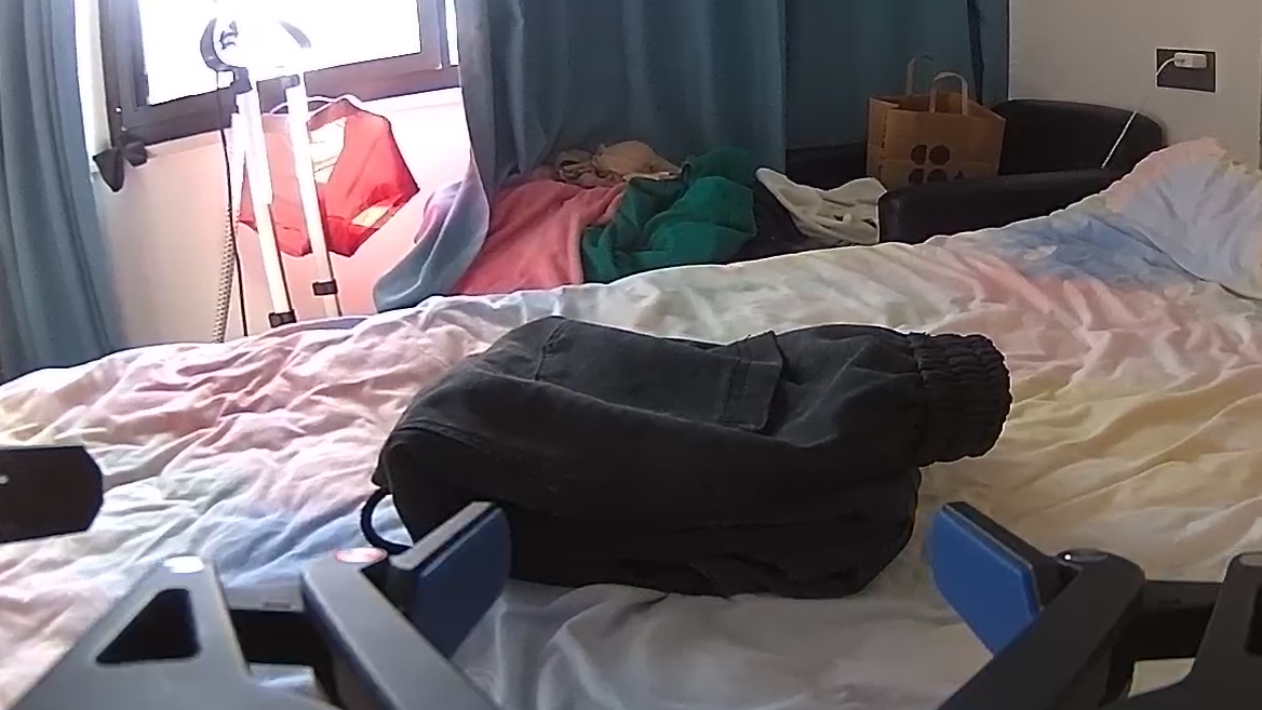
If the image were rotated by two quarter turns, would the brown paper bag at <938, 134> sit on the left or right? left
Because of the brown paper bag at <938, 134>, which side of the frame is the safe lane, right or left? left
